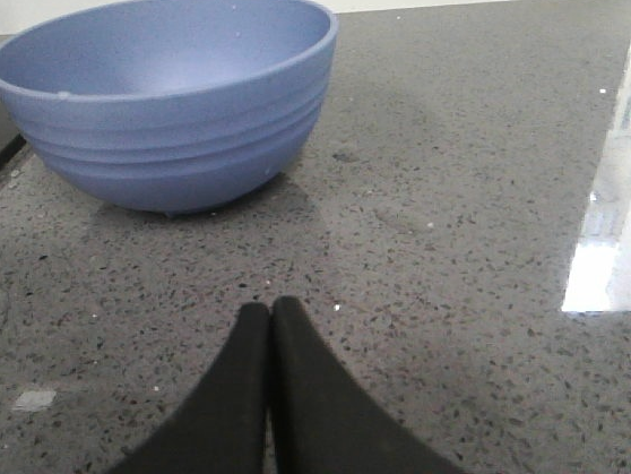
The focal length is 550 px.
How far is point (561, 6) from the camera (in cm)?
48.6
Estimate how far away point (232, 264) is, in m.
0.219
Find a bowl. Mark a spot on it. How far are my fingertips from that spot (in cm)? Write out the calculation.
Where the fingertips would meet: at (276, 341), depth ≈ 11.7 cm
Bowl: at (167, 103), depth ≈ 17.8 cm
Ahead = object depth - fingertip depth = 17.8 - 11.7 = 6.1 cm
Right of the fingertips ≈ -3.5 cm
Down from the fingertips ≈ -6.0 cm
Total distance = sqrt(ahead^2 + right^2 + down^2) = sqrt(6.1^2 + (-3.5)^2 + (-6.0)^2) = 9.2 cm
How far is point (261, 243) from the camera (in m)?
0.229
